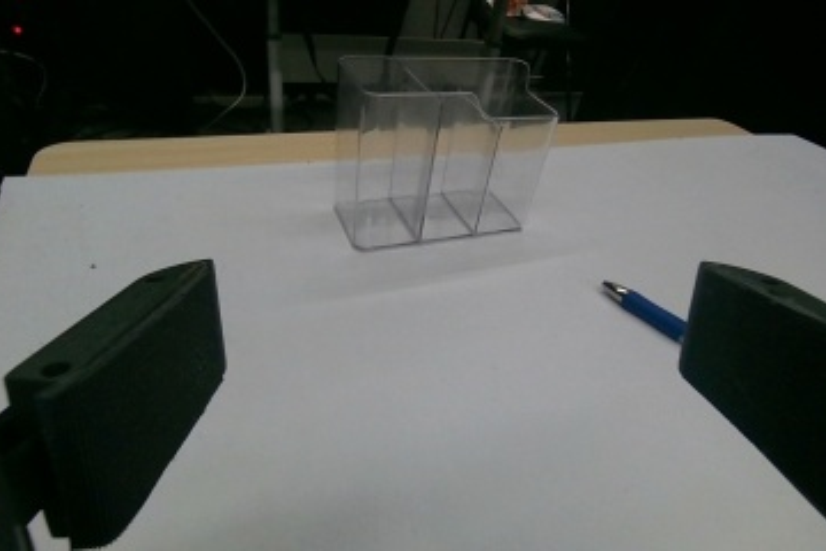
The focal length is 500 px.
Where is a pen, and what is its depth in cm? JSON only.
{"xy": [636, 304], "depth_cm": 30.0}
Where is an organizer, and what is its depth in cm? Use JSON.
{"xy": [446, 127], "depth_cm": 29.3}
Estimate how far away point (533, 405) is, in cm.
24.4
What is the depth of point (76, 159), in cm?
39.9
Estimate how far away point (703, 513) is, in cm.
21.1
